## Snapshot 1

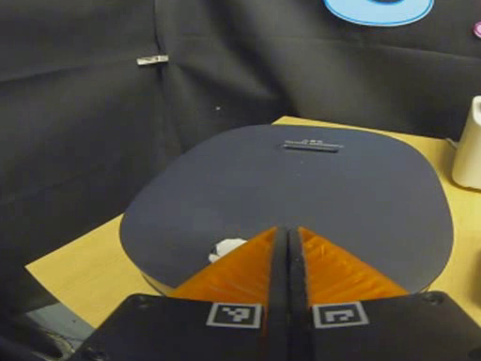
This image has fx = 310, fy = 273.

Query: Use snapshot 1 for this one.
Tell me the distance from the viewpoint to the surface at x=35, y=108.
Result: about 689 mm
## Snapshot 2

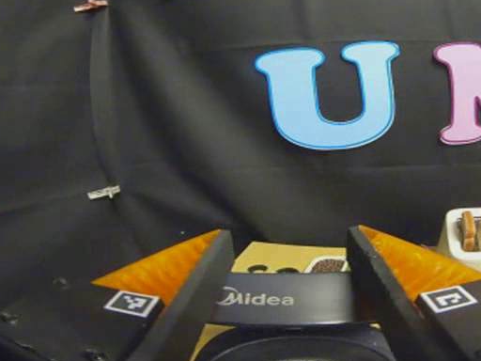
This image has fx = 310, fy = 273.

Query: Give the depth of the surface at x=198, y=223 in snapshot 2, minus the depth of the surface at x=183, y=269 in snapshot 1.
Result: 760 mm
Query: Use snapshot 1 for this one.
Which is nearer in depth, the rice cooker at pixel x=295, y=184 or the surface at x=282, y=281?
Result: the surface at x=282, y=281
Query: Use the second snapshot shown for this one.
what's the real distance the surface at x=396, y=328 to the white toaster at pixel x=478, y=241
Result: about 504 mm
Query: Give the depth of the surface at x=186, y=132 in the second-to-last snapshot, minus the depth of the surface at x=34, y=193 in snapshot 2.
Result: 428 mm
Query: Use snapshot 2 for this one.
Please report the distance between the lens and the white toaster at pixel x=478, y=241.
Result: about 408 mm
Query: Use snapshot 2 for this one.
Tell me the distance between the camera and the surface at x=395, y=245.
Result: about 127 mm
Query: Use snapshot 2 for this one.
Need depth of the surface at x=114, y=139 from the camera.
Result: about 888 mm
